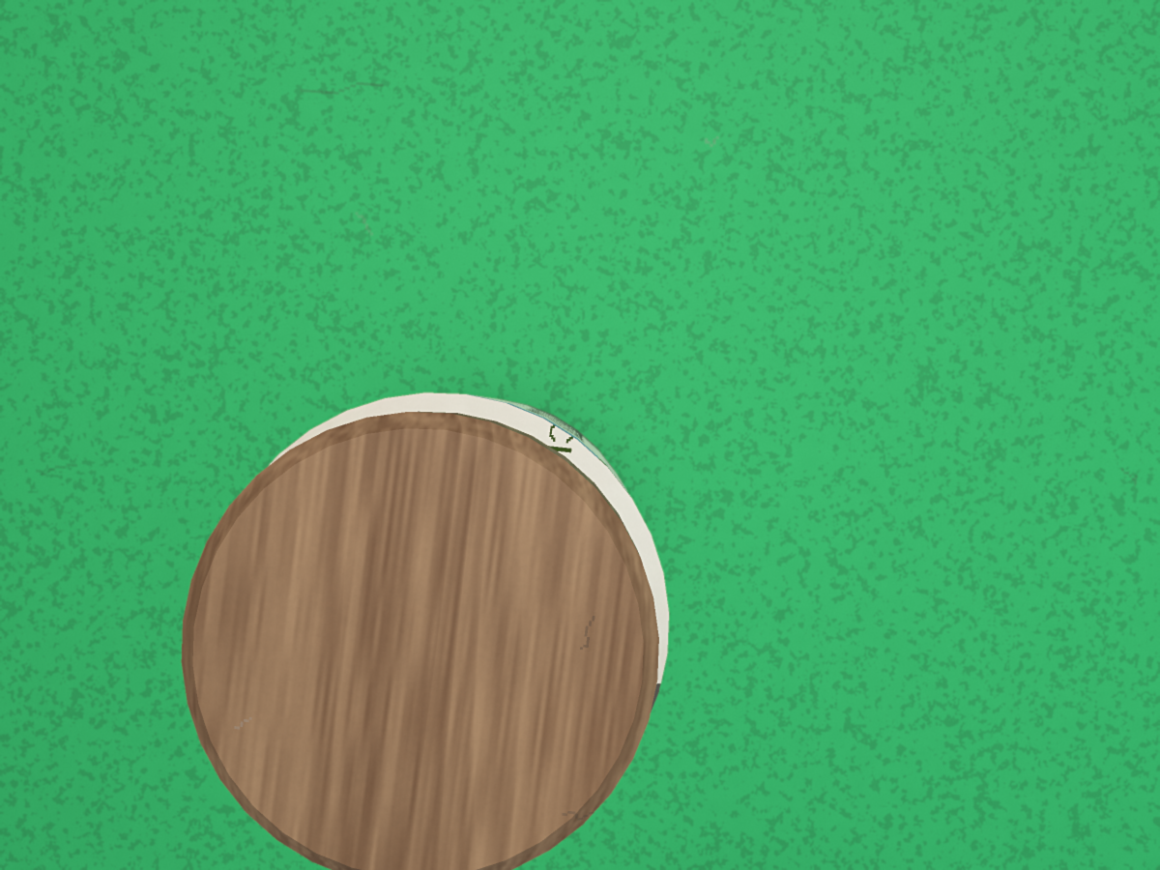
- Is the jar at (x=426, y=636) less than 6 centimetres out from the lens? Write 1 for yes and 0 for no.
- 0
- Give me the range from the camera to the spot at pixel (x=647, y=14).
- 26 centimetres
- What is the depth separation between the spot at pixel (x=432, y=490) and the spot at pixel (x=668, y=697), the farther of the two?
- 11 centimetres
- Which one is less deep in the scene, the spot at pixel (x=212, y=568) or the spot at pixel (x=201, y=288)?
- The spot at pixel (x=212, y=568)
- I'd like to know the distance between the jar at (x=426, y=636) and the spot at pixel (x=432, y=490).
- 2 centimetres
